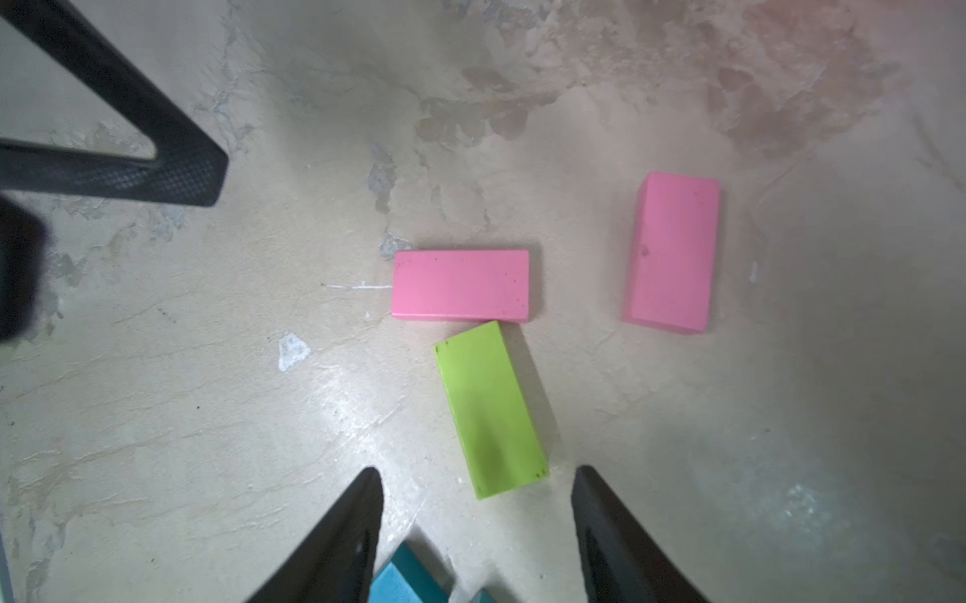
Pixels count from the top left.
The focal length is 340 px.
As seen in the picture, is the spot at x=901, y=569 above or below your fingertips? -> below
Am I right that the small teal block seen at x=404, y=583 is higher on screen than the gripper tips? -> no
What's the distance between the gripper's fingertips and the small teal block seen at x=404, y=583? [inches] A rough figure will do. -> ~3 in
